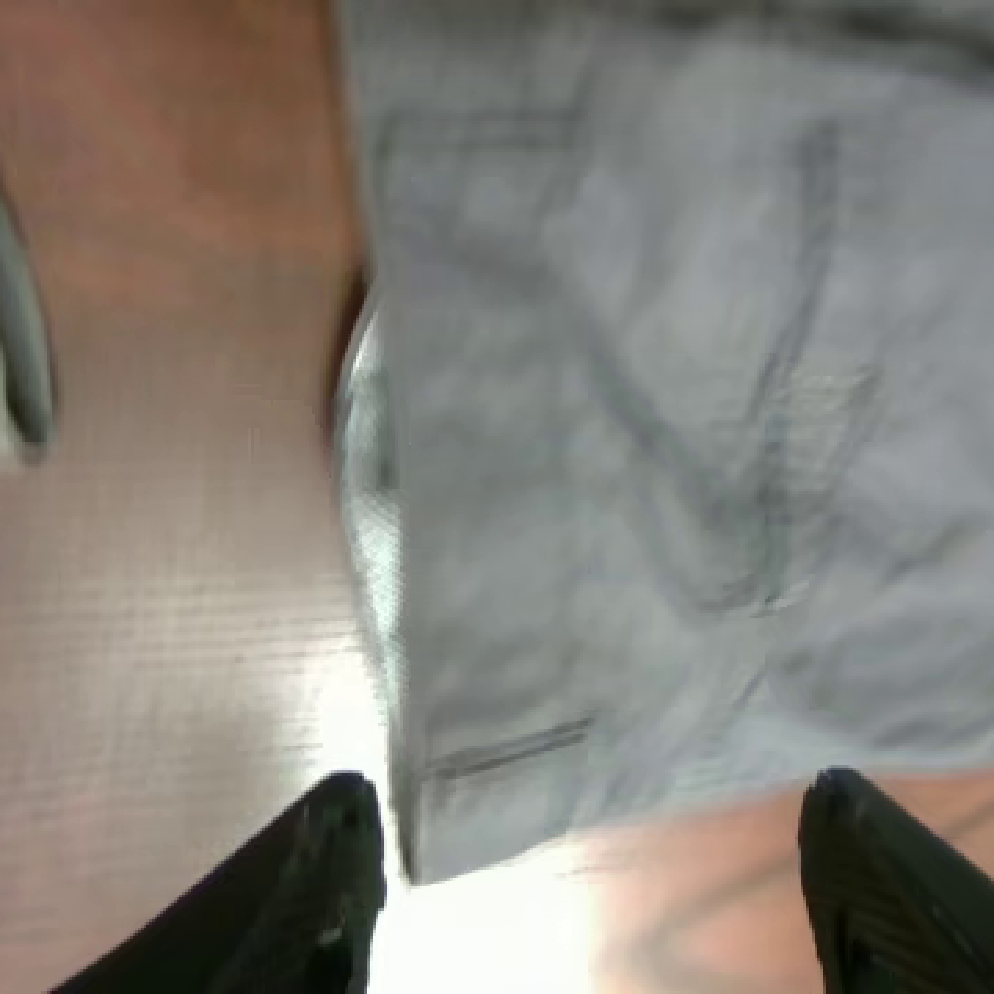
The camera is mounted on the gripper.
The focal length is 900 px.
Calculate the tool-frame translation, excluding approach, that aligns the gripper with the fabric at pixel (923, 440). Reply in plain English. Aligning the claw with the fabric at pixel (923, 440) in the end effector's frame takes 4.0 in to the right and 1.3 in down.
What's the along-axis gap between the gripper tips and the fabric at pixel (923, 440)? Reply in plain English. Around 7.4 in forward.
